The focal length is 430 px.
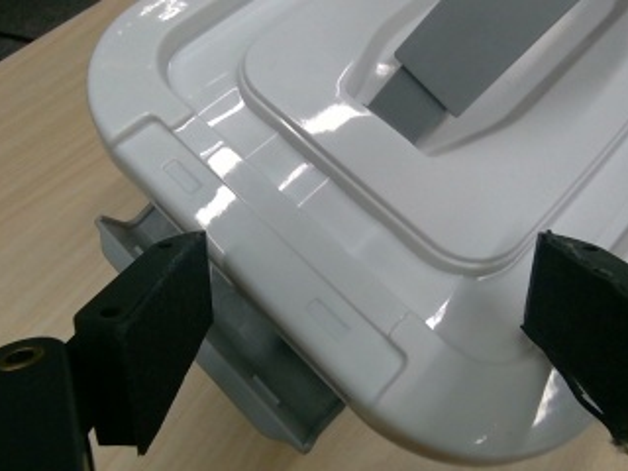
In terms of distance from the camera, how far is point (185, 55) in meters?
0.17

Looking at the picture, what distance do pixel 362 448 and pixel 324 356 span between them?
0.461ft

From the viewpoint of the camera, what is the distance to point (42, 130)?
27.6 centimetres

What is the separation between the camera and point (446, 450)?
84 millimetres

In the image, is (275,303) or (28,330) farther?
(28,330)

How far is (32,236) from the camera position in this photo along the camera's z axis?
0.811 ft

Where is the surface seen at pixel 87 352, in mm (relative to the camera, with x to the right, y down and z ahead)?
(-35, 18, 67)

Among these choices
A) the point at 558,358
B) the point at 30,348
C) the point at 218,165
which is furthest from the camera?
the point at 218,165

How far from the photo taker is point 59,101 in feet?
0.94

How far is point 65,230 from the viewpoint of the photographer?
24.9 cm

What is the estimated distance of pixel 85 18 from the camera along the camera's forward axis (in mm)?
314

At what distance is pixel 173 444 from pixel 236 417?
0.103ft

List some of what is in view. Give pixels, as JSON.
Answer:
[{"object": "glossy white plastic lid", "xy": [328, 207]}]

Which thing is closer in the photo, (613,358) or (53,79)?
(613,358)

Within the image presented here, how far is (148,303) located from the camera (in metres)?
0.07

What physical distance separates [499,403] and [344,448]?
0.458 ft

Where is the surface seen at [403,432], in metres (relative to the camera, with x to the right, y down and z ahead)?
(0.018, 0.040, 0.085)

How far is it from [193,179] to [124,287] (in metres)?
0.05
